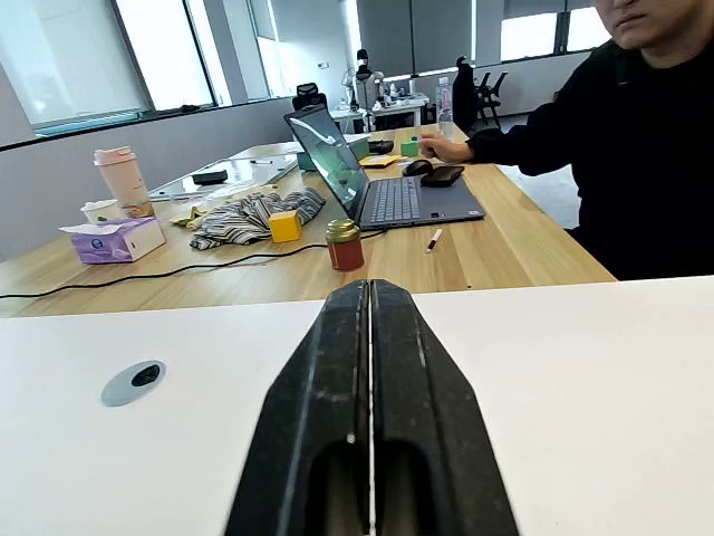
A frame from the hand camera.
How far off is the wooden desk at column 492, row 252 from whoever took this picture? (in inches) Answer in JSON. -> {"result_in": 21.7}
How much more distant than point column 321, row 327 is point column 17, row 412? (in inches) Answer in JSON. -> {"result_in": 10.1}
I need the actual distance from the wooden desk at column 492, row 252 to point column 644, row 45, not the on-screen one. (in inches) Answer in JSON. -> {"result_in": 15.2}
